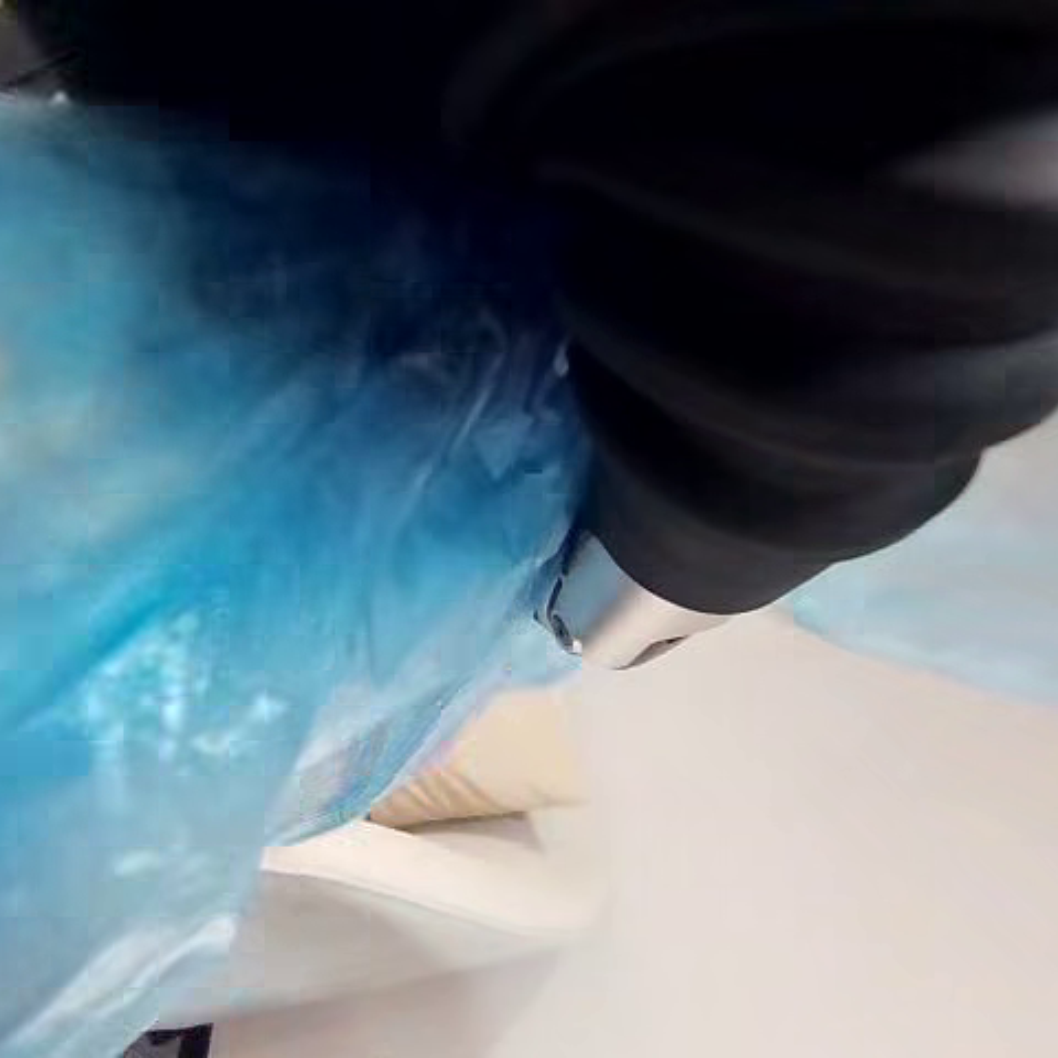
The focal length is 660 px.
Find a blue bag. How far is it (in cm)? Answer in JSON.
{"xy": [195, 435], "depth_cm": 6.5}
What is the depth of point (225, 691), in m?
0.069
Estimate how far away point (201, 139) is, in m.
0.066
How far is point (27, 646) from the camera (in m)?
0.058
